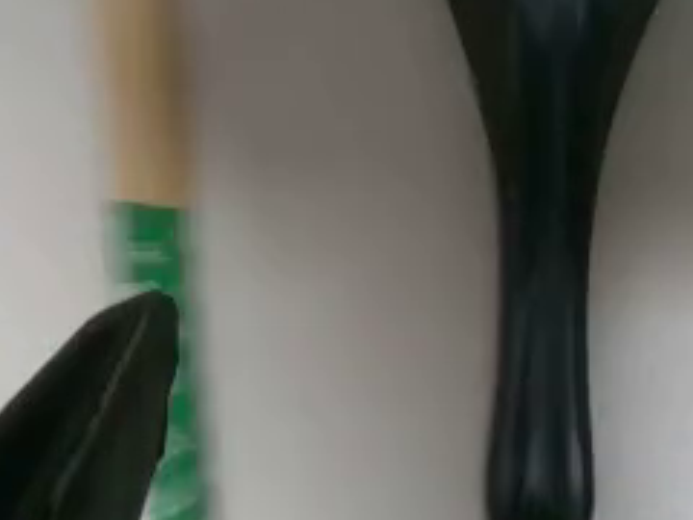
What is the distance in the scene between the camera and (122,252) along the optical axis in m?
0.204

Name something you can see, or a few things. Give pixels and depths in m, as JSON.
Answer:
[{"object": "spoon", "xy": [535, 174], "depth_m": 0.161}]

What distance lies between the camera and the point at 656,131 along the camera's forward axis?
0.182 metres

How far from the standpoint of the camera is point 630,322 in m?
0.187

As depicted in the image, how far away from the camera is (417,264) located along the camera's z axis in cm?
19.5

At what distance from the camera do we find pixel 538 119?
157 millimetres

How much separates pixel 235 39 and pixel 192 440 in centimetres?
8.2

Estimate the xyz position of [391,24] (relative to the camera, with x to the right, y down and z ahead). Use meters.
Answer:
(0.009, -0.045, 0.189)

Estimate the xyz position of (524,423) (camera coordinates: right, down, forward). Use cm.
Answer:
(3.3, 3.1, 17.4)

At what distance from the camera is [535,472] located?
174 millimetres

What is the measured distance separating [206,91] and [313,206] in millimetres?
31

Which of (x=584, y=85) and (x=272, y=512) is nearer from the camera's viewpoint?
(x=584, y=85)

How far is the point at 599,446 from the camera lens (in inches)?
7.46

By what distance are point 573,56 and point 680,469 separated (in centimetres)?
9.0

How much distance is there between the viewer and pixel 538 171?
16.0cm

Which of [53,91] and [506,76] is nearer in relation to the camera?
[506,76]

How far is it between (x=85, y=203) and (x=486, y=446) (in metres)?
0.099
